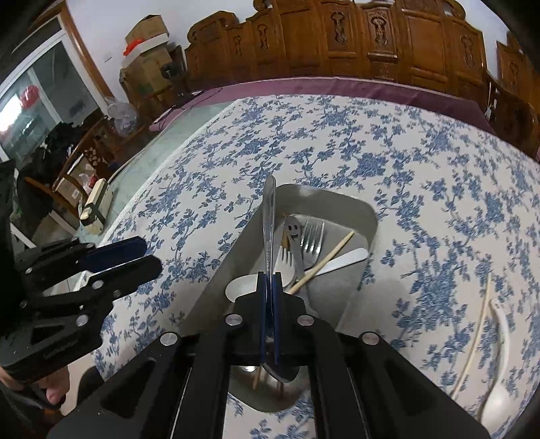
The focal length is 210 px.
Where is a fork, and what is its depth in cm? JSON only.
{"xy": [314, 233], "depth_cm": 23.9}
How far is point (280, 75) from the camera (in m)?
1.03
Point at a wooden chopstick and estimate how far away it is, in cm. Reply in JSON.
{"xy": [340, 246], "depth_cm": 21.8}
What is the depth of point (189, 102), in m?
1.22
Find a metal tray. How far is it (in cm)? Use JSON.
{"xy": [346, 214], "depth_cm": 21.4}
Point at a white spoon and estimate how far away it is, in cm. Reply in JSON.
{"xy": [242, 285], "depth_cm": 20.8}
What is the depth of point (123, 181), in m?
0.54
